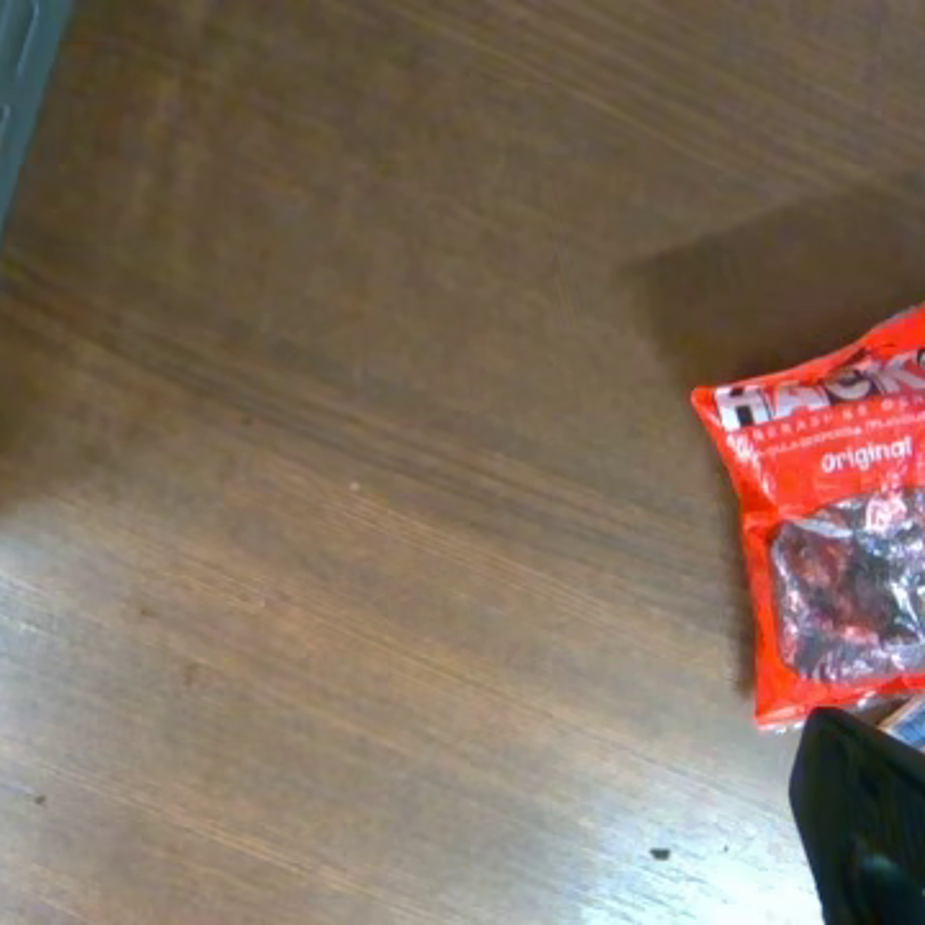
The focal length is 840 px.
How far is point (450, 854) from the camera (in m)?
0.362
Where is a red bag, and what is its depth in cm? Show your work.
Pixel: (882, 615)
Edges: (852, 346), (919, 689)
Apparent size = √((919 − 852)² + (689 − 346)²) = 349 px
Actual size ≈ 13.2 cm
Depth = focal length × actual size / apparent size = 840 × 13.2 / 349 = 31.8 cm
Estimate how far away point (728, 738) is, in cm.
35.2
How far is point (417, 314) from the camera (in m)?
0.343
